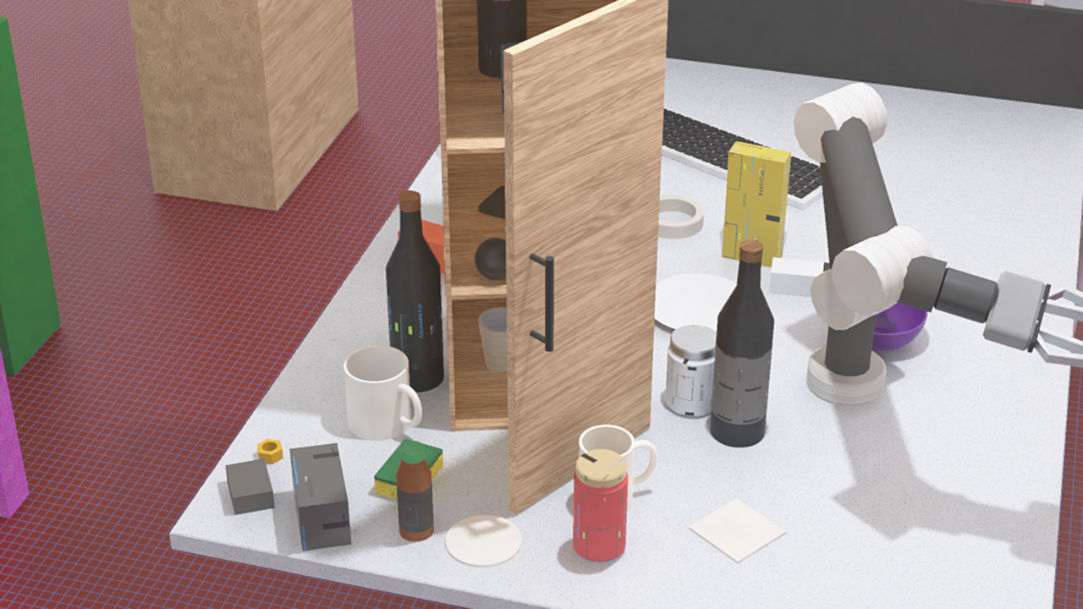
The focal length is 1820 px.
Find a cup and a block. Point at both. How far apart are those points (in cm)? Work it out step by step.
Cup: pixel (494, 337), depth ~ 258.0 cm
Block: pixel (250, 486), depth ~ 236.8 cm
Difference in the image plane ~ 36.6 cm
Depth difference = 258.0 - 236.8 = 21.2 cm
Distance = sqrt(difference in the image plane**2 + depth difference**2) = sqrt(36.6**2 + 21.2**2) = 42.3 cm
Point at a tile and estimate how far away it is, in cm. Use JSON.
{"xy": [737, 530], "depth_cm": 233.4}
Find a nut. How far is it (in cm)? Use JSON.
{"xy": [270, 451], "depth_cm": 245.0}
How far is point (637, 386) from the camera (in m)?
2.452
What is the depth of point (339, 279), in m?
4.131
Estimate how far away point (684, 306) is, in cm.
276.8
